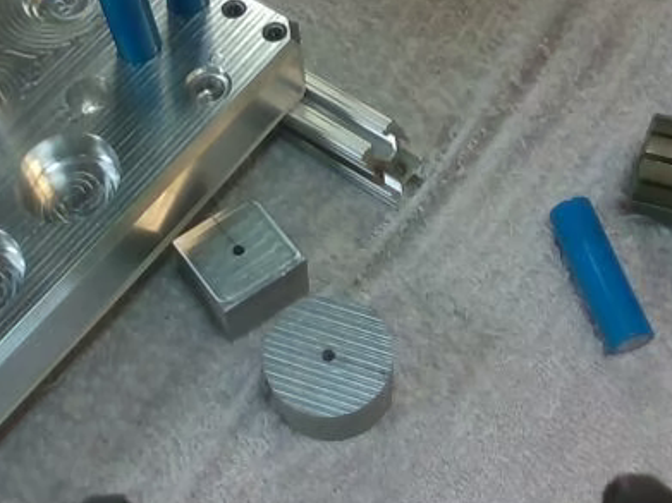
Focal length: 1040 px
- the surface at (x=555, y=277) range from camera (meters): 0.435
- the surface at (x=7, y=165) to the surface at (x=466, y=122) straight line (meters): 0.200
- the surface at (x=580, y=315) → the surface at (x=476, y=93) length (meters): 0.118
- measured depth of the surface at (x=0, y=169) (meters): 0.407
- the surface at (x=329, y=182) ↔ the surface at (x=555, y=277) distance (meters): 0.107
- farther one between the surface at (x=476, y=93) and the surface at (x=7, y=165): surface at (x=476, y=93)
